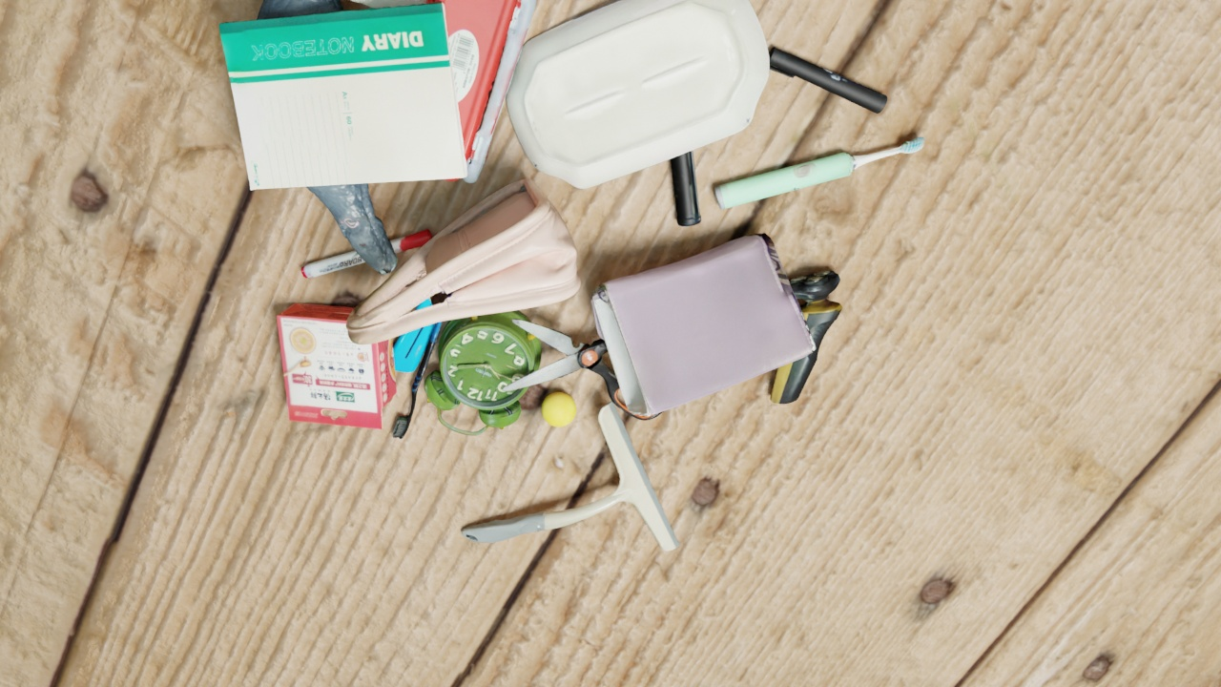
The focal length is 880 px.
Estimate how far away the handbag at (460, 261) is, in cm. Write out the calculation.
Edges: (347, 318), (578, 267)
True size across the view: about 22.9 cm
Size in pixels = sqrt((578 - 347)^2 + (318 - 267)^2) = 237 px
Depth = focal length * true size / size in pixels = 880 * 22.9 / 237 = 85.0 cm
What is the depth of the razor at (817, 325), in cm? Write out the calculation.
Edges: (818, 271), (794, 401)
True size across the view: about 15.0 cm
Size in pixels = sqrt((818 - 794)^2 + (401 - 271)^2) = 132 px
Depth = focal length * true size / size in pixels = 880 * 15.0 / 132 = 100.0 cm
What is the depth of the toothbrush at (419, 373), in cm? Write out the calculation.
Edges: (434, 325), (396, 438)
True size across the view: about 13.5 cm
Size in pixels = sqrt((434 - 396)^2 + (438 - 325)^2) = 119 px
Depth = focal length * true size / size in pixels = 880 * 13.5 / 119 = 99.8 cm
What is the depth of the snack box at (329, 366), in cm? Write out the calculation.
Edges: (336, 305), (336, 425)
True size across the view: about 13.2 cm
Size in pixels = 425 - 305 = 120 px
Depth = focal length * true size / size in pixels = 880 * 13.2 / 120 = 96.8 cm
